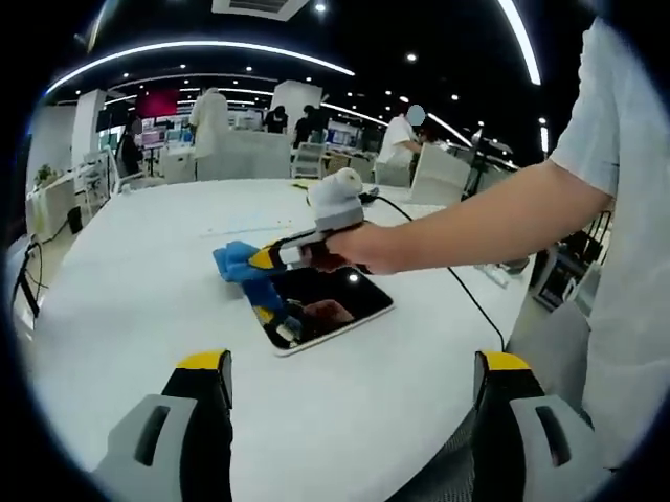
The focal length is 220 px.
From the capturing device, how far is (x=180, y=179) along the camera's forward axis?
1936 millimetres

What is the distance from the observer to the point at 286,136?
111.8 cm

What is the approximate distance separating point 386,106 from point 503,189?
6352 millimetres

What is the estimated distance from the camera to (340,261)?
13.00 inches

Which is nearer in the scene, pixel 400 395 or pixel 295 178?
pixel 400 395

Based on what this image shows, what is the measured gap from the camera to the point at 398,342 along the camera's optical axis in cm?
31.9

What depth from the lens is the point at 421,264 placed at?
0.28 metres

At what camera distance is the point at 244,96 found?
4818mm

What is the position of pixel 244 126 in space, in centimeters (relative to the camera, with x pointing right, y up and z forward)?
(-301.2, 377.8, 510.4)

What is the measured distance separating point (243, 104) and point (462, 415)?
748.7cm

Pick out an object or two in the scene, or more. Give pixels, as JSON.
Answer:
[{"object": "white table", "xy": [136, 282]}, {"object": "dark mirror", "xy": [334, 304]}]

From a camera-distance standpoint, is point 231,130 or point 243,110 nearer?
point 231,130

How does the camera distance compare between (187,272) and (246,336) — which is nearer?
(246,336)

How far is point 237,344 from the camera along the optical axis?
0.816ft

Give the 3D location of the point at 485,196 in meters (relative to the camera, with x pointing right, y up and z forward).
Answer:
(0.160, 0.071, 0.219)

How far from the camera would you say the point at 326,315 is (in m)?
0.33

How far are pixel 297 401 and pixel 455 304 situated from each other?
1.234ft

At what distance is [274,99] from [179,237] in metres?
6.22
